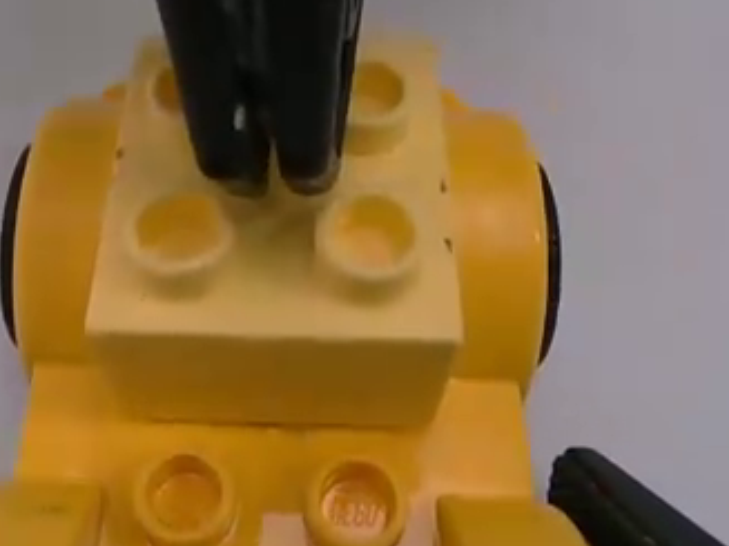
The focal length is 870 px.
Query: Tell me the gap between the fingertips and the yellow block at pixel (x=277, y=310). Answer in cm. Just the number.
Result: 3
